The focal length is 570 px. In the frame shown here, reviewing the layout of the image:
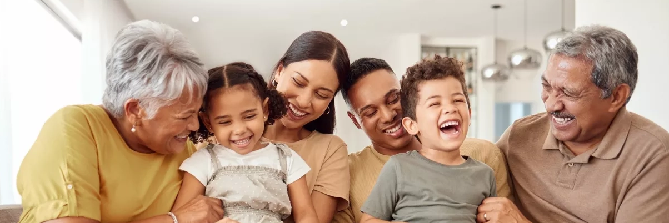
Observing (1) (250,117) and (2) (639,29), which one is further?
(2) (639,29)

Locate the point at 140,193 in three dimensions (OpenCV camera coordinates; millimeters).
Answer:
(-569, 241, 1680)

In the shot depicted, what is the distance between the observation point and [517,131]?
2.20 metres

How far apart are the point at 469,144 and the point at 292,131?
685 millimetres

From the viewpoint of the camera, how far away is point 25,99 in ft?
14.8

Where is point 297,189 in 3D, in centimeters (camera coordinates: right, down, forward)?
(-12, 26, 187)

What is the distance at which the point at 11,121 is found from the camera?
13.4ft

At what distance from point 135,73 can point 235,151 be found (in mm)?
429

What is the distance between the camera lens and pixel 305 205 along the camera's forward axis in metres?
1.86

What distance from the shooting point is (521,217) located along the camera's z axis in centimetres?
188

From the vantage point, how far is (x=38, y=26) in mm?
4905

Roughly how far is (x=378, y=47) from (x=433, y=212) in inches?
347

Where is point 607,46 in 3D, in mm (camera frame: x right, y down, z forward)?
(903, -214, 1879)

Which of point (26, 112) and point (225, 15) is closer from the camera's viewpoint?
point (26, 112)

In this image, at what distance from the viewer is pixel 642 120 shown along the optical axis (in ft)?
6.37

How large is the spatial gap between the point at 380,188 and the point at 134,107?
78 cm

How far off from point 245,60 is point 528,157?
9.17 meters

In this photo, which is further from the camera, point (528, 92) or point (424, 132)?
point (528, 92)

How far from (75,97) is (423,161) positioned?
517 cm

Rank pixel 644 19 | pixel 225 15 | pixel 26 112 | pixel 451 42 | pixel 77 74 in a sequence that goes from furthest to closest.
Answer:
pixel 451 42 → pixel 225 15 → pixel 77 74 → pixel 26 112 → pixel 644 19

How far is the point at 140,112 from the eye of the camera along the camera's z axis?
63.8 inches

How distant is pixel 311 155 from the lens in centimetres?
211

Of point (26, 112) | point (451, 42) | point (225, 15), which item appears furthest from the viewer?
point (451, 42)
